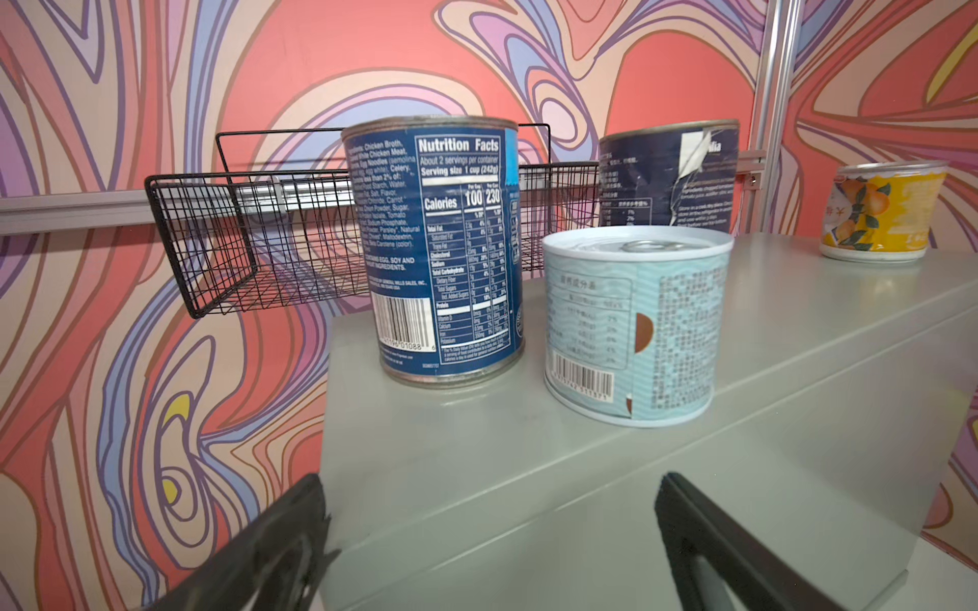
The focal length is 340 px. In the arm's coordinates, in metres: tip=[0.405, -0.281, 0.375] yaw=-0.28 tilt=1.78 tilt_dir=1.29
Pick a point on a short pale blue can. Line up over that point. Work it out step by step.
Short pale blue can: at (634, 328)
Going straight down, the gripper lands at: (491, 534)
Error right in the image ≈ 0.054 m
Error up in the image ≈ 0.040 m
Image right, in the arm's axes = (cos(yaw), sin(yaw)) = (cos(-0.28), sin(-0.28)) = (0.961, -0.276)
Image up, in the arm's axes = (-sin(yaw), cos(yaw)) = (0.276, 0.961)
Move = error right * image right + error up * image up = 0.054 * (0.961, -0.276) + 0.040 * (0.276, 0.961) = (0.063, 0.024) m
Target = tip + move = (0.405, -0.281) + (0.063, 0.024) = (0.468, -0.257) m
Distance to move = sqrt(0.063^2 + 0.024^2) = 0.067 m
Already lined up (within 0.02 m)? 0.067 >= 0.02, so no
